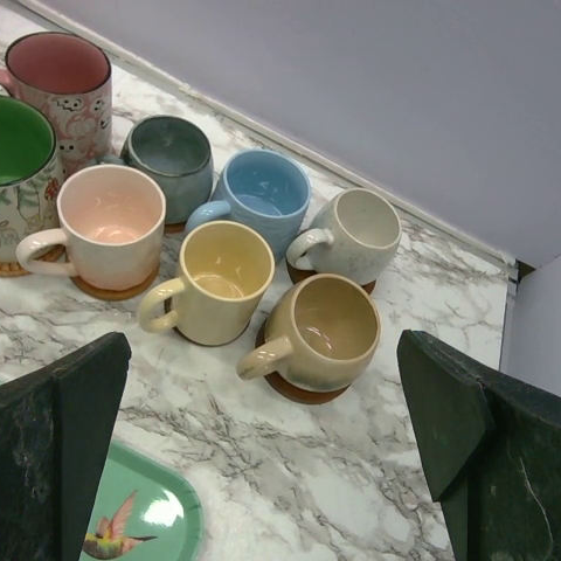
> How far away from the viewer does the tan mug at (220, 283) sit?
Close to 47.0 centimetres.
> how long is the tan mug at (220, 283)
11.9 centimetres, roughly.
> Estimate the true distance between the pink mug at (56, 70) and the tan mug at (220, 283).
approx 25.7 centimetres
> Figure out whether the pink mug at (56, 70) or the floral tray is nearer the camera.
The floral tray is in front.
